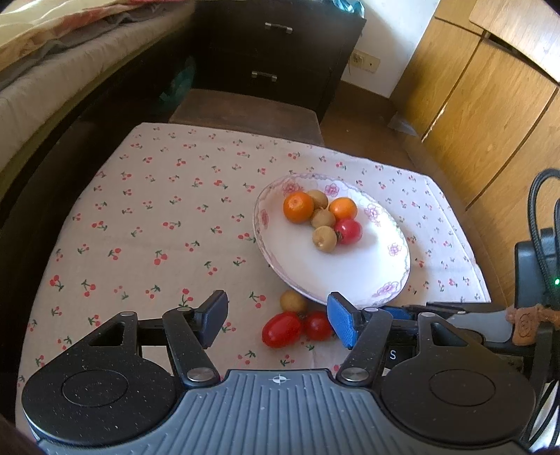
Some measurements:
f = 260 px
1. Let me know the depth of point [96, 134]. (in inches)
It's about 11.4 in away.
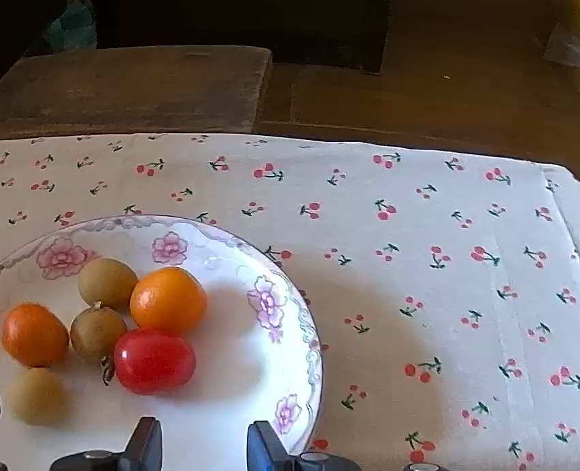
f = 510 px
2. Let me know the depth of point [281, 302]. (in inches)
It's about 9.0 in away.
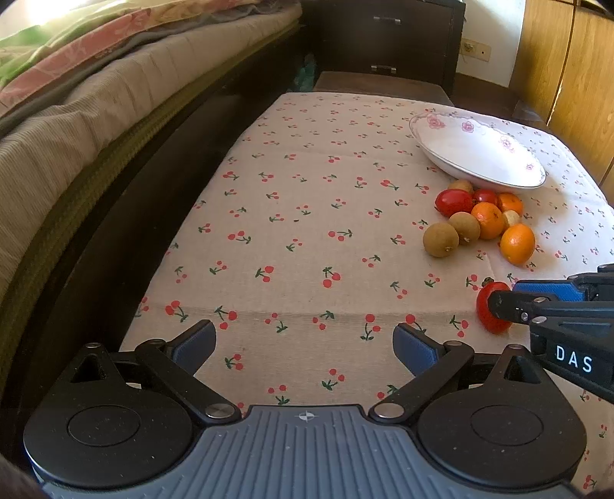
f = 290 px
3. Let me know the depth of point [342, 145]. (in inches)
It's about 12.6 in away.
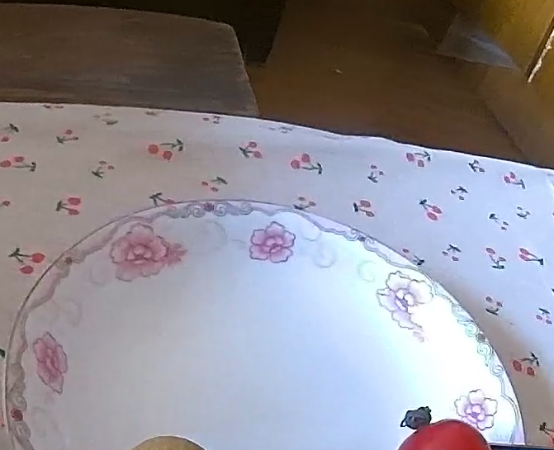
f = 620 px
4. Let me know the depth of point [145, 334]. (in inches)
It's about 8.9 in away.
